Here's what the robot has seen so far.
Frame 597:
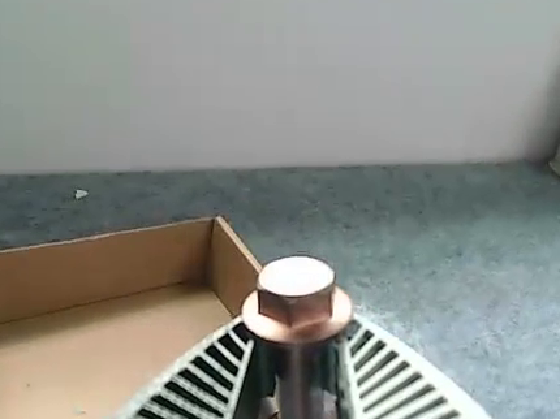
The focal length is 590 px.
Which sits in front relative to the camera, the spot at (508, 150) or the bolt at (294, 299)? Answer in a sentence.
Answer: The spot at (508, 150) and the bolt at (294, 299) differ in depth, and the closer of them is the bolt at (294, 299).
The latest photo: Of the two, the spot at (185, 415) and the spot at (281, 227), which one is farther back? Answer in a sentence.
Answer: Of the two, the spot at (185, 415) and the spot at (281, 227), the farther is the spot at (281, 227).
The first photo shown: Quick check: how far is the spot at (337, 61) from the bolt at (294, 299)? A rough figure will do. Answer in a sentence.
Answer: The estimated distance from the bolt at (294, 299) to the spot at (337, 61) is 16 inches.
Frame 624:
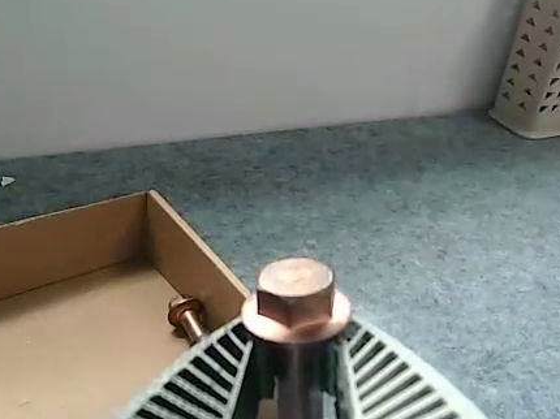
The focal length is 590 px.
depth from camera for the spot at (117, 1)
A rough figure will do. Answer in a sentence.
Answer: The estimated depth of the spot at (117, 1) from the camera is 17 inches.
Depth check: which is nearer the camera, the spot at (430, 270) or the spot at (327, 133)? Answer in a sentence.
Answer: In the depth comparison of the spot at (430, 270) and the spot at (327, 133), the closer one is the spot at (430, 270).
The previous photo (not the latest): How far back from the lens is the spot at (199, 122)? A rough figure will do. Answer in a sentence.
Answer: From the lens, the spot at (199, 122) is about 19 inches away.
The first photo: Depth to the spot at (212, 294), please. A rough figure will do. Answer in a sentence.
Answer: Relative to the camera, the spot at (212, 294) sits at a depth of 15 inches.
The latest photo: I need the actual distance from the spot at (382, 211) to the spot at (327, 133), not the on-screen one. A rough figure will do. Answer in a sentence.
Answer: As the crow flies, the spot at (382, 211) to the spot at (327, 133) is 5 inches.
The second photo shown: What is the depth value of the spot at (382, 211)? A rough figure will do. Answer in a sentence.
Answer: Seen from the camera, the spot at (382, 211) lies at a depth of 18 inches.
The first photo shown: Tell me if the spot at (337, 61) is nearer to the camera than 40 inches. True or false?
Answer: True
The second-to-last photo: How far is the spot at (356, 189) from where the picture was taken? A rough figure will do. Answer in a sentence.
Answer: The spot at (356, 189) lies at roughly 21 inches from the camera.
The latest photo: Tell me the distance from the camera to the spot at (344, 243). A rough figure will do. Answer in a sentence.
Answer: The spot at (344, 243) sits 17 inches from the camera.
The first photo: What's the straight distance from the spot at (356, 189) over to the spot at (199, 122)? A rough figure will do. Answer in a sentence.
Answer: The spot at (356, 189) and the spot at (199, 122) sit about 6 inches from each other.
